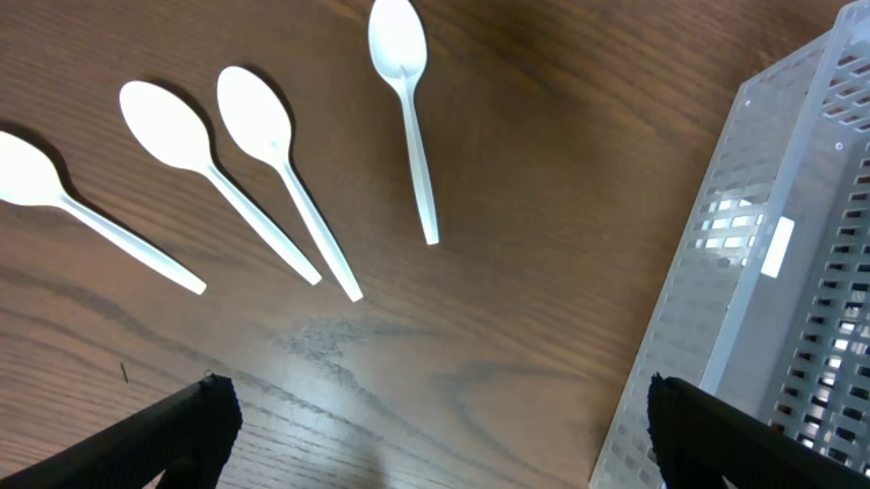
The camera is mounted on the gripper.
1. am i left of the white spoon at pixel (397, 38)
nope
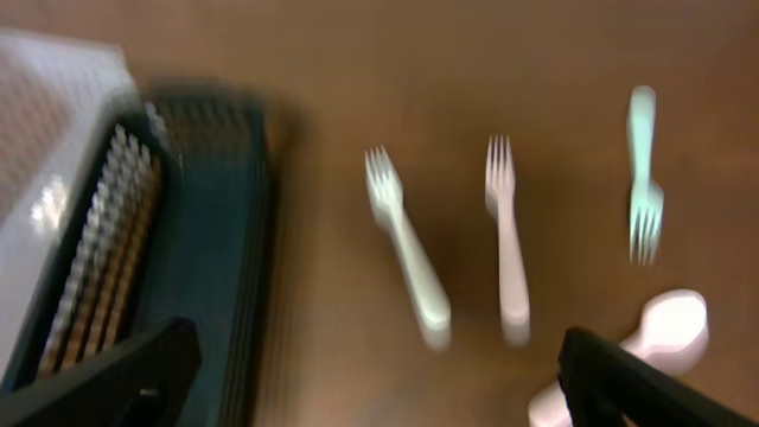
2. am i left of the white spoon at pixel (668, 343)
yep
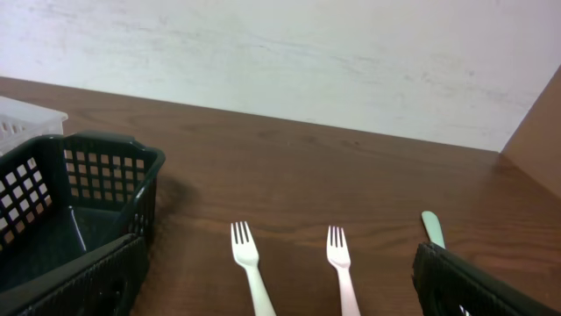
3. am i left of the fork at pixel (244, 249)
nope
